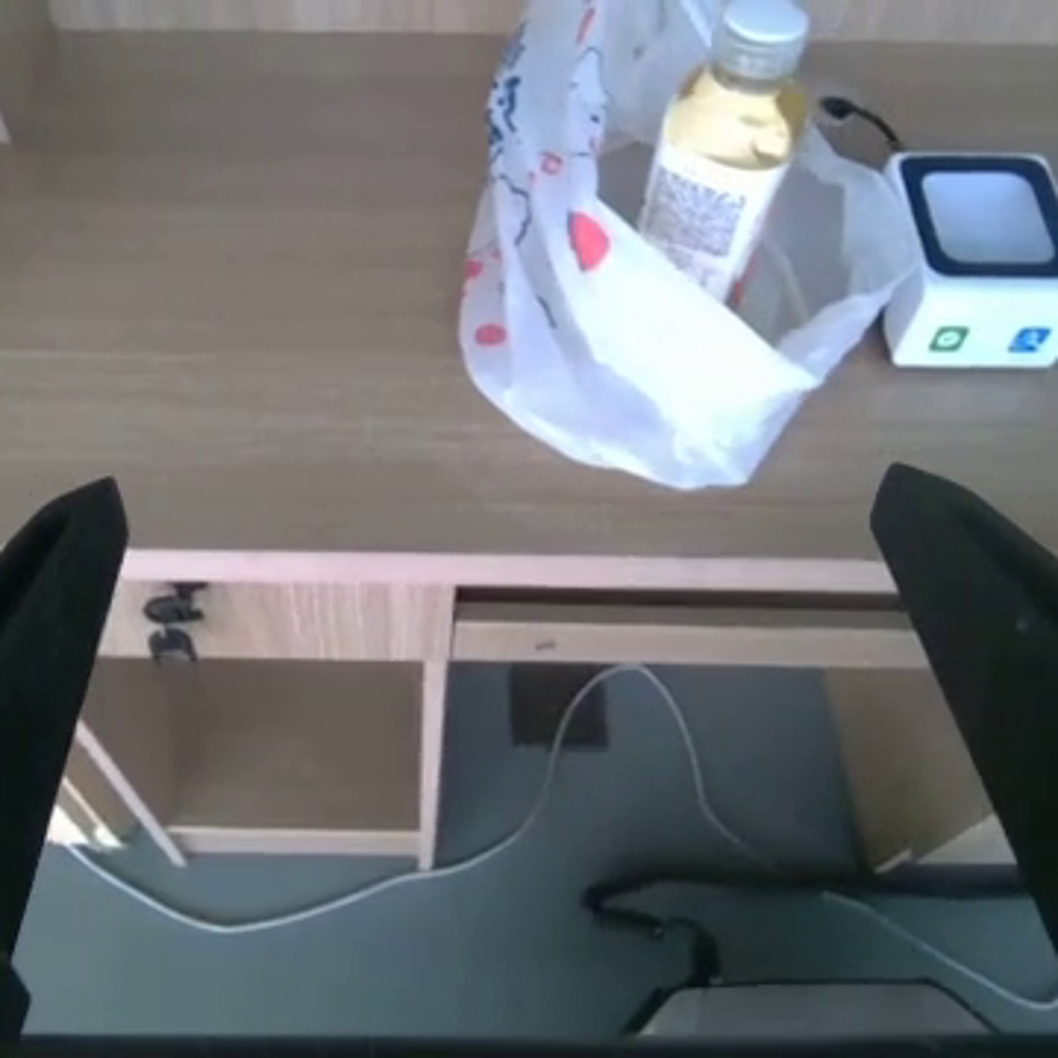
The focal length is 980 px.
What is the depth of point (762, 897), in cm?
108.4
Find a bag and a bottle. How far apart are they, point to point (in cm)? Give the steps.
Bag: at (636, 371), depth: about 46.5 cm
Bottle: at (736, 116), depth: about 44.0 cm
Difference across the image: about 12.0 cm
Depth difference = 46.5 - 44.0 = 2.5 cm
Straight-line distance = sqrt(difference across the image^2 + depth difference^2) = sqrt(12.0^2 + 2.5^2) = 12.3 cm
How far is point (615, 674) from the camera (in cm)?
122.3
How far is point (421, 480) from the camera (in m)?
0.502
